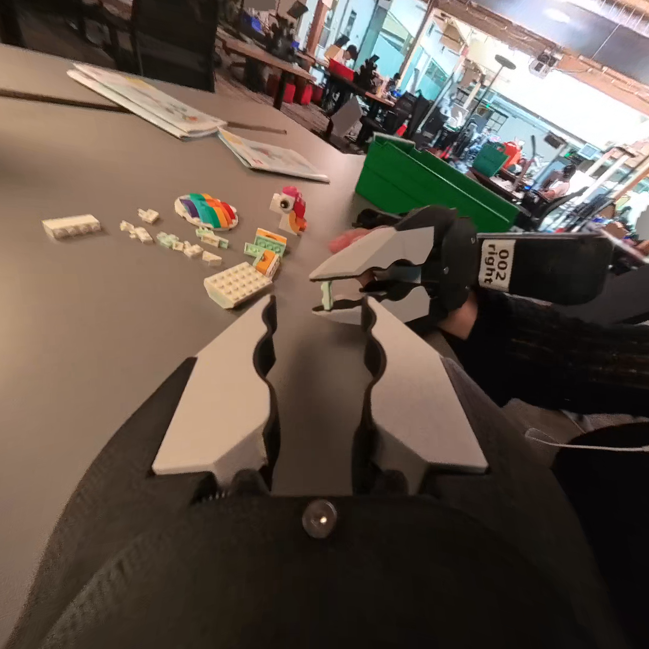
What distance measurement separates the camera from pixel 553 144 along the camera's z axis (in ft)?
12.77

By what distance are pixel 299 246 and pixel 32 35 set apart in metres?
4.14

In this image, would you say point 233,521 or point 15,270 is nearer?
point 233,521

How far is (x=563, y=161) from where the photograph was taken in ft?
14.77

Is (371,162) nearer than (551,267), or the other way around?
(551,267)

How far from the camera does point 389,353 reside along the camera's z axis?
0.316 feet

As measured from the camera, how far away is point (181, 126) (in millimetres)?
422

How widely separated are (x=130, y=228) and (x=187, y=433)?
24.5 centimetres

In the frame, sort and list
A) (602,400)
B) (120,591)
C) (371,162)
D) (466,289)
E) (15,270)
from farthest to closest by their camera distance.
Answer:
(371,162)
(602,400)
(466,289)
(15,270)
(120,591)

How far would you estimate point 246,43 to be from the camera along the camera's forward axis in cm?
244.0

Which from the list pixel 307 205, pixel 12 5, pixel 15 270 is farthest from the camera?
pixel 12 5

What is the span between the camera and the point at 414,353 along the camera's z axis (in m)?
0.10

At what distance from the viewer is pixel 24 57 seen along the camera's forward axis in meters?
0.38

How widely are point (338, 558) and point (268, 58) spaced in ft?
11.25

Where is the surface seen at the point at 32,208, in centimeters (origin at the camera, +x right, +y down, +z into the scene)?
(-22.7, -9.1, 21.8)

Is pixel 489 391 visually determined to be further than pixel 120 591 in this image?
Yes

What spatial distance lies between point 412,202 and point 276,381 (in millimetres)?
455

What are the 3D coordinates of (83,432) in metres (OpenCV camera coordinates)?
(-0.119, 0.053, 0.138)

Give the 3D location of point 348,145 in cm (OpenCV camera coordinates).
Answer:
(40.6, -300.9, 473.1)

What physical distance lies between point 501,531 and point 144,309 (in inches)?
8.71

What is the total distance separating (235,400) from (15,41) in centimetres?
265.7

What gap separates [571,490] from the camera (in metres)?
0.28

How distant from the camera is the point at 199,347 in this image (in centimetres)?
19.4
